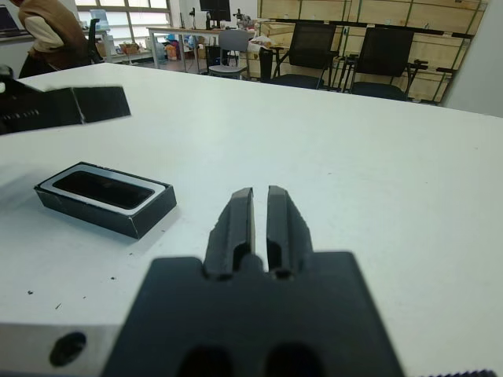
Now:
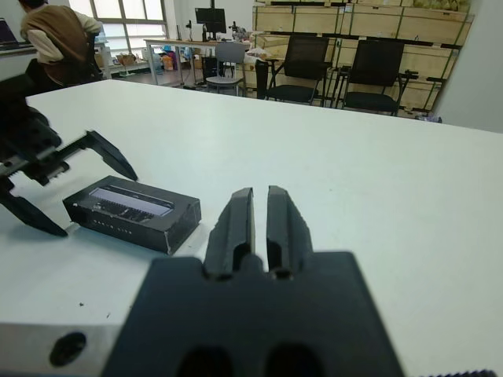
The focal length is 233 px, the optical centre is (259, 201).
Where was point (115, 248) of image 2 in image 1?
[81, 235]
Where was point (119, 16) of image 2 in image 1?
[122, 4]
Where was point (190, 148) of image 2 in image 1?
[180, 132]
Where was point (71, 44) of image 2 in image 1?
[70, 30]
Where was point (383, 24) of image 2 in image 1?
[392, 11]
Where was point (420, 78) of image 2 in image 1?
[429, 68]
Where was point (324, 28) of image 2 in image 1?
[331, 15]
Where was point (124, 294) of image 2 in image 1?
[83, 286]
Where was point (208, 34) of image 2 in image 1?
[212, 22]
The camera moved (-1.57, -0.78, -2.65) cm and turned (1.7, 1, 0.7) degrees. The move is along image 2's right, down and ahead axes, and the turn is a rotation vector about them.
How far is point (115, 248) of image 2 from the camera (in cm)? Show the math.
Match in image 1: (81, 235)
Lens distortion: small
Without the rotation = (81, 235) rotated by (-1.7, -1, -0.7) degrees = (74, 245)
Shift in x = 74 - 115 = -41 px
Pixels from centre = 74 - 259 = -185 px
Depth = (focal length * move right - pixels from centre * move ahead) / shift = (233 * (-1.57) - (-185) * (-2.65)) / (-41) = (-365.81 - 490.25) / (-41) = -856.06 / (-41) = 20.9 cm
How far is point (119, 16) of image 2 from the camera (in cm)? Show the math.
Match in image 1: (122, 4)
Lens distortion: small
Without the rotation = (122, 4) rotated by (-1.7, -1, -0.7) degrees = (118, 15)
Shift in x = 118 - 119 = -1 px, too small to triangulate
Depth by eye: about 371.1 cm
